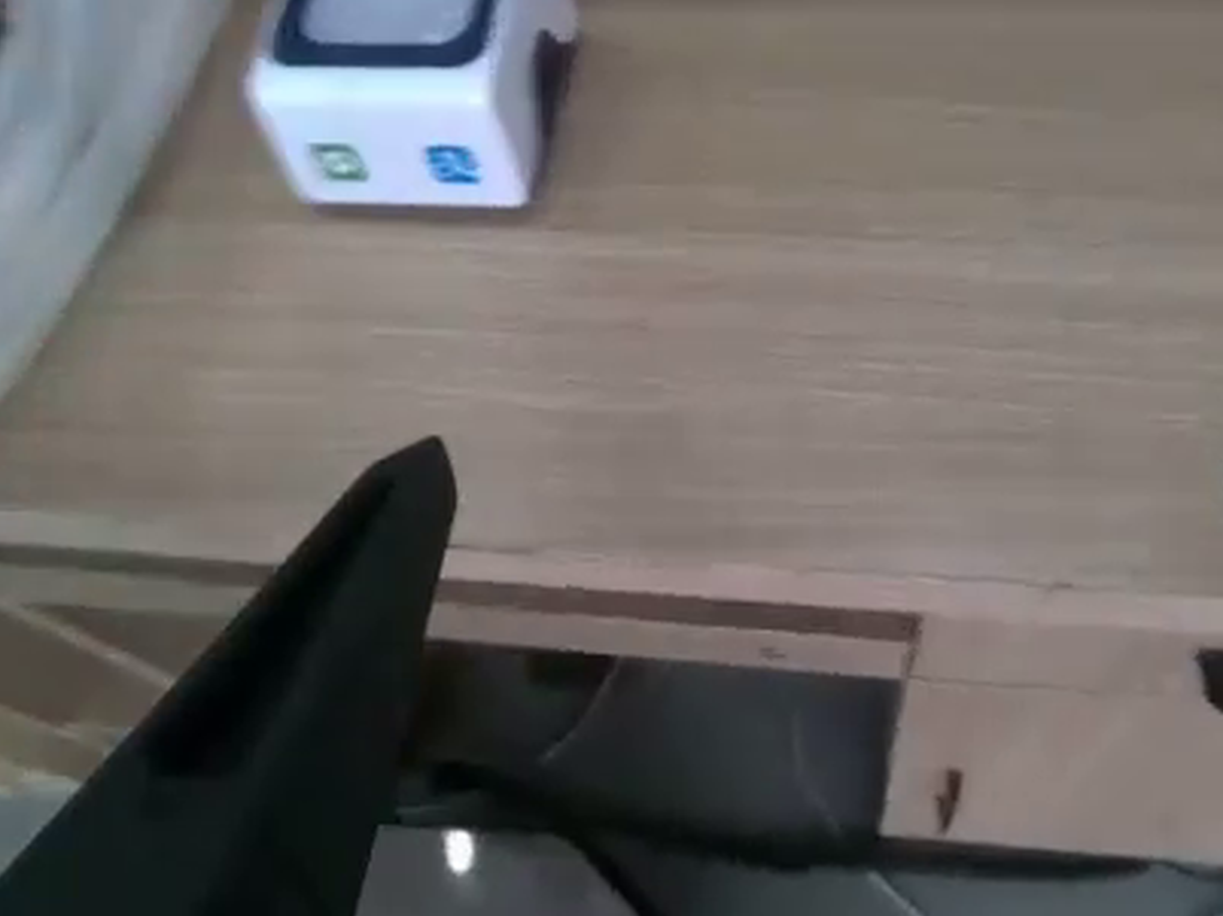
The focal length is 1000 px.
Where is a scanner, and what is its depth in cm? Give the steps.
Position in the image: (412, 95)
Edges: (247, 91), (564, 91)
Apparent size = 564 - 247 = 317 px
Actual size ~ 10.8 cm
Distance = focal length * actual size / apparent size = 1000 * 10.8 / 317 = 34.1 cm
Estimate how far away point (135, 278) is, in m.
0.358
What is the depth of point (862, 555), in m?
0.311
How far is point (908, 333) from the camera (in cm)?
34.5
